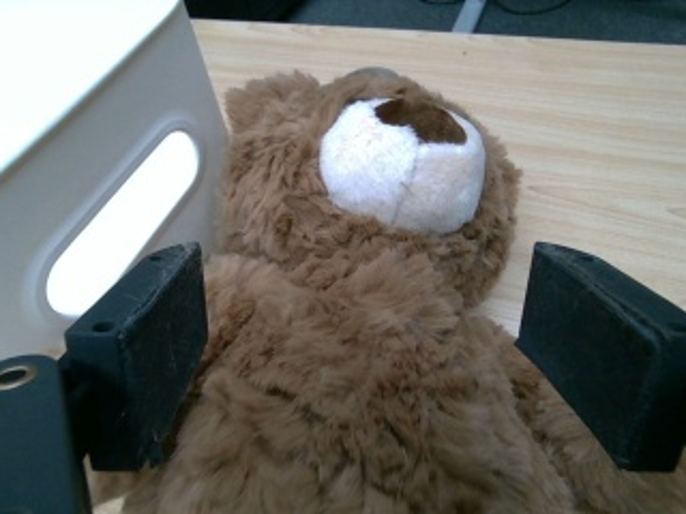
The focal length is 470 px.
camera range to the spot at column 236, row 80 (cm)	39.9
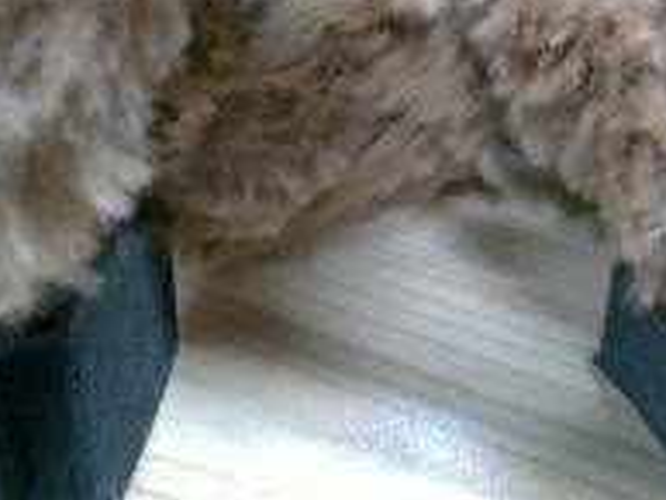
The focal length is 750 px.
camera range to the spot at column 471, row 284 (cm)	11.5
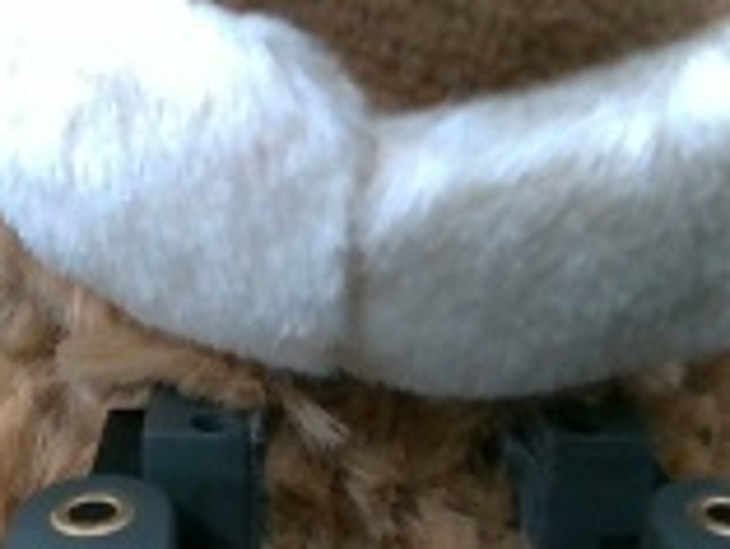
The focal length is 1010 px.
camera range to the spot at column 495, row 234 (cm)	6.9
